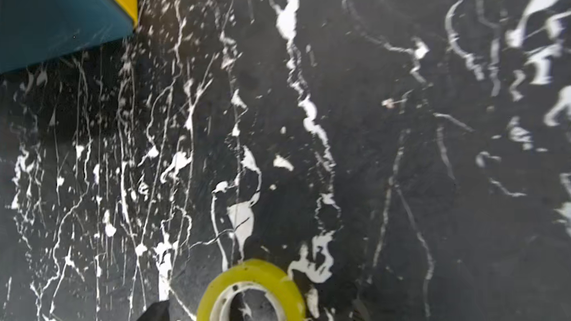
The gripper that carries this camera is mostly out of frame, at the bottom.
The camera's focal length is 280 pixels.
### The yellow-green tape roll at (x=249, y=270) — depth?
5.0 inches

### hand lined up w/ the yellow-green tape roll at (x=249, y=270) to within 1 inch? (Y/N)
Y

